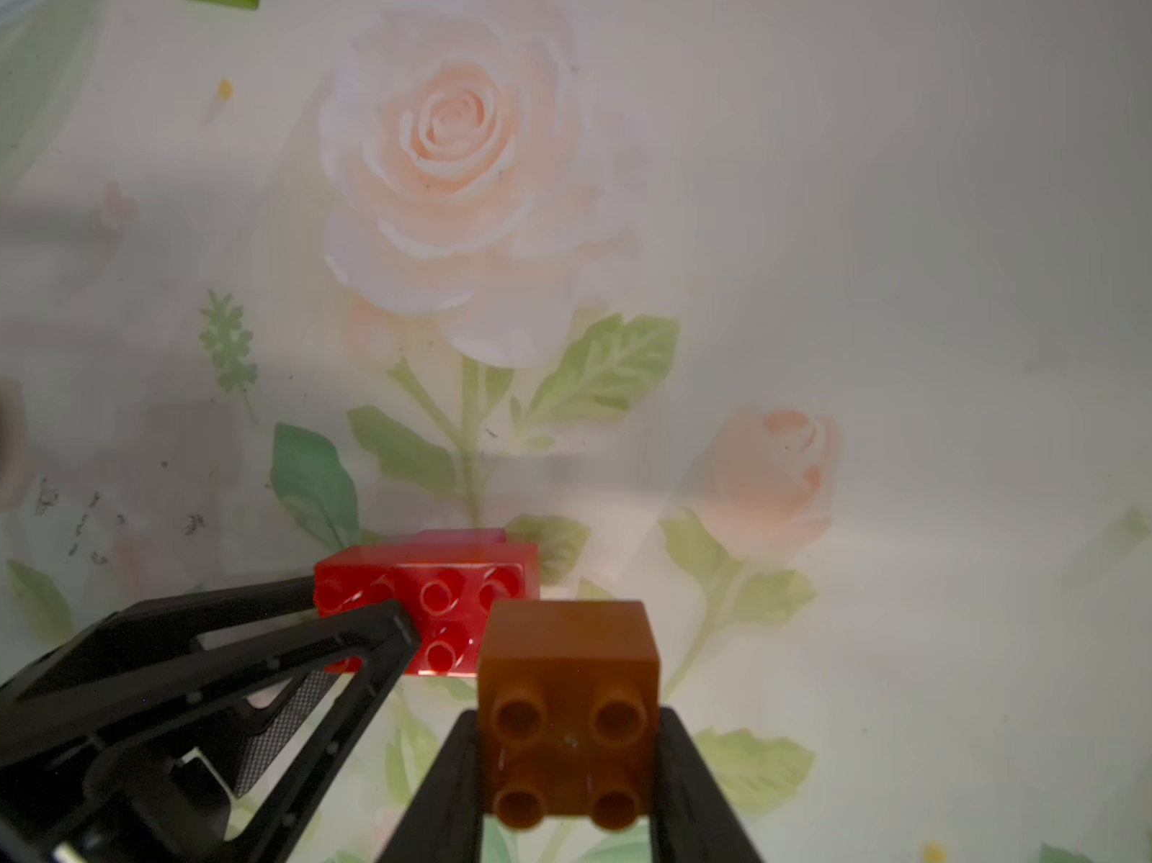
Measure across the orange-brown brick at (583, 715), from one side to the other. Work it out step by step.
Physical span ≈ 3.1 cm
Edge pixels: (478, 715), (658, 715)
Apparent span = 658 - 478 = 180 px
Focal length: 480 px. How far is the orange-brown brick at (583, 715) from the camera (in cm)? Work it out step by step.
Depth = focal length × physical span / apparent span = 480 × 3.1 / 180 = 8.3 cm
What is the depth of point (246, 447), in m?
0.189
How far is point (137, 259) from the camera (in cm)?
18.9
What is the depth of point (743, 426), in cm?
16.1
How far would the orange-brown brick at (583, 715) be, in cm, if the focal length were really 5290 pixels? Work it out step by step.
Depth = focal length × physical span / apparent span = 5290 × 3.1 / 180 = 91.1 cm
